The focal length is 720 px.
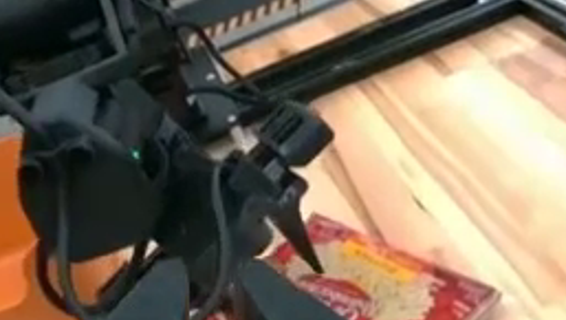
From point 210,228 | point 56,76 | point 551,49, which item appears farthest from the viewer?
point 551,49

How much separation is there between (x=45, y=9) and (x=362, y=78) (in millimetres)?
464

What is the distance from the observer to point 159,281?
93mm

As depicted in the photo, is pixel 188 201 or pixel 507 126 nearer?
pixel 188 201

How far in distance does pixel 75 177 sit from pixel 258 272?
0.233m

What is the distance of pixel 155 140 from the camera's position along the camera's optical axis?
37.9 cm

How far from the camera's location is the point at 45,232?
326 millimetres

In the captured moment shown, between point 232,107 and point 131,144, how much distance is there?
1.372ft

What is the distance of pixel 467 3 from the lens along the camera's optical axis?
0.809 m

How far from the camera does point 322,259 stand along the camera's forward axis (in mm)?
552

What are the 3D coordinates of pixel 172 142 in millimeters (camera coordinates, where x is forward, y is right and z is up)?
(397, -63, 10)

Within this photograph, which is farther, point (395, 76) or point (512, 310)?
point (395, 76)

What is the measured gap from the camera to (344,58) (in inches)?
30.94

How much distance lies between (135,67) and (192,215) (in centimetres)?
8.7

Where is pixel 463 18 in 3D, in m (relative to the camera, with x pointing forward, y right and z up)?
(0.772, 0.178, 0.144)

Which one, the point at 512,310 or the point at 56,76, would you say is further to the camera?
the point at 512,310

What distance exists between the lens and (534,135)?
2.042 feet

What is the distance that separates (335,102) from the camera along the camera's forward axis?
0.746 m

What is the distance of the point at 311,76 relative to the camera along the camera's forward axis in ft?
2.535

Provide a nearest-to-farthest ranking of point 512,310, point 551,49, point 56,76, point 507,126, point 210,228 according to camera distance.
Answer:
point 56,76
point 210,228
point 512,310
point 507,126
point 551,49

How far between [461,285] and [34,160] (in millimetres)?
305

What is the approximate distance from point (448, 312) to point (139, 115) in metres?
0.245

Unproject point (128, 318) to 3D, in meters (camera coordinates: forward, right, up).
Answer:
(0.081, -0.018, -0.019)
